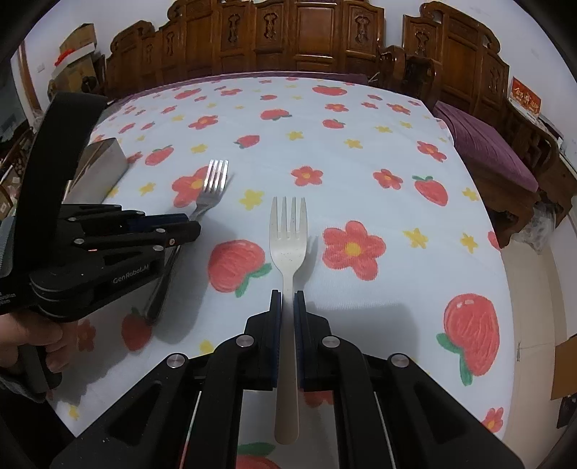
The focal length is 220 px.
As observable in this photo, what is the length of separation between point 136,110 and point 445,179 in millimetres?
779

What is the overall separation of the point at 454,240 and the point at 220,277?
0.229 metres

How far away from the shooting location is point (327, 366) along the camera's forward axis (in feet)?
0.230

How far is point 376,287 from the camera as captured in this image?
6.37 inches

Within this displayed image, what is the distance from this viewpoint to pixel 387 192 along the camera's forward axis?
8.65 inches

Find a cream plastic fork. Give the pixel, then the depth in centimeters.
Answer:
(289, 238), 14.9 centimeters

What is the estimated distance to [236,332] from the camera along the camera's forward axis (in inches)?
5.74

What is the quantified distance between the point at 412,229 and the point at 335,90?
1.316 feet

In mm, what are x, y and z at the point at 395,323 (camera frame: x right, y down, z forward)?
(81, 59, 145)

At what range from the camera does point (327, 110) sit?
0.340 meters

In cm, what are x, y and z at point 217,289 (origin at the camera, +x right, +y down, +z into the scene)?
(-5.4, 3.6, 16.4)

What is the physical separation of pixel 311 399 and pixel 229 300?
0.303ft

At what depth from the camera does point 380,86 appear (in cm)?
65.4

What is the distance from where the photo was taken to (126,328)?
0.468 feet

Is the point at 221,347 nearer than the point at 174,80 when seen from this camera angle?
Yes

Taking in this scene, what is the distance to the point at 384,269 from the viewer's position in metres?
0.170

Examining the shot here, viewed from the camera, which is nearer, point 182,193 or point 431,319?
point 431,319

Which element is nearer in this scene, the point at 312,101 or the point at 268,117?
the point at 268,117
